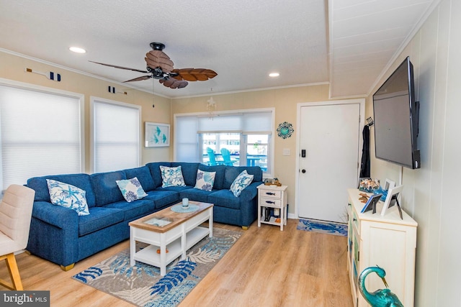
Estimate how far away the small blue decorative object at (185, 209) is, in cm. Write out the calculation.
Edge pixels: (170, 208), (199, 208)
Physical size ≈ 38.9 cm
Apparent size = 199 − 170 = 29 px
Focal length ≈ 220 px
Distance = focal length × physical size ÷ apparent size = 220 × 38.9 ÷ 29 = 295.1 cm
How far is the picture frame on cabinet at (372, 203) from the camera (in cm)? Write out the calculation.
Edge pixels: (360, 212), (381, 194)
Physical size ≈ 20.0 cm
Apparent size = √((381 − 360)² + (212 − 194)²) = 28 px
Distance = focal length × physical size ÷ apparent size = 220 × 20.0 ÷ 28 = 157.1 cm
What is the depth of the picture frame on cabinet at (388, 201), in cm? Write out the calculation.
Edge pixels: (400, 184), (400, 218)
Physical size ≈ 24.1 cm
Apparent size = 218 − 184 = 34 px
Distance = focal length × physical size ÷ apparent size = 220 × 24.1 ÷ 34 = 155.9 cm
